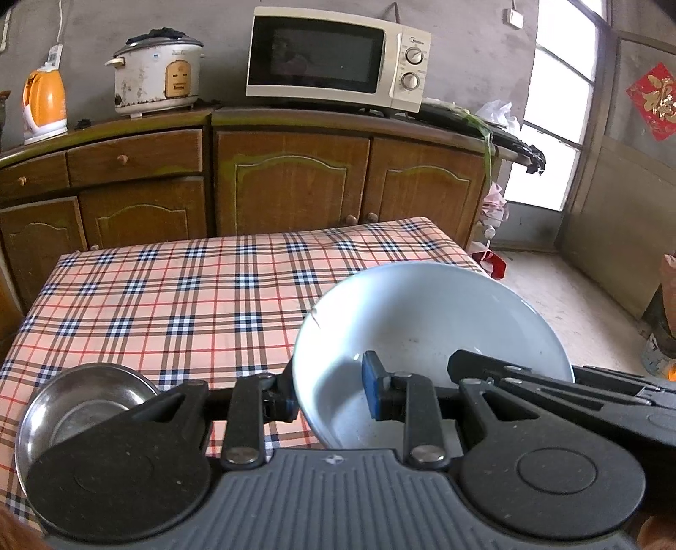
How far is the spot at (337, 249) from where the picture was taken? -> Around 24.4 in
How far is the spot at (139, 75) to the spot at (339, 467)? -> Around 37.0 in
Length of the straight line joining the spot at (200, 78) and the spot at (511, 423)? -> Around 48.3 in
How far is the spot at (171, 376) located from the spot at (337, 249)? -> Around 15.5 in
